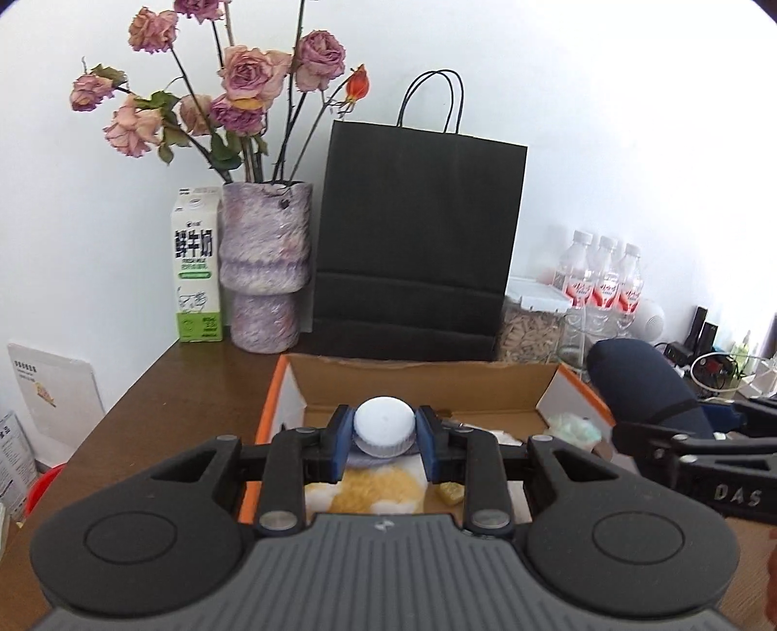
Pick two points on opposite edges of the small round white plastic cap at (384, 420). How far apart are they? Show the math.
Actual size ≈ 2.6 cm
Opposite edges: (384, 396), (384, 458)
Size in the image = 458 - 396 = 62 px
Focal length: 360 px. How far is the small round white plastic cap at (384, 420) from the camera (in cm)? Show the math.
Depth = focal length * actual size / size in the image = 360 * 2.6 / 62 = 15.1 cm
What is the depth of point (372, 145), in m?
0.41
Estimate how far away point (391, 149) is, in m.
0.41
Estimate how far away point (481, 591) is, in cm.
4.1
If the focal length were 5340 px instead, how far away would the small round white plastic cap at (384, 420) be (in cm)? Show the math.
Depth = focal length * actual size / size in the image = 5340 * 2.6 / 62 = 223.9 cm
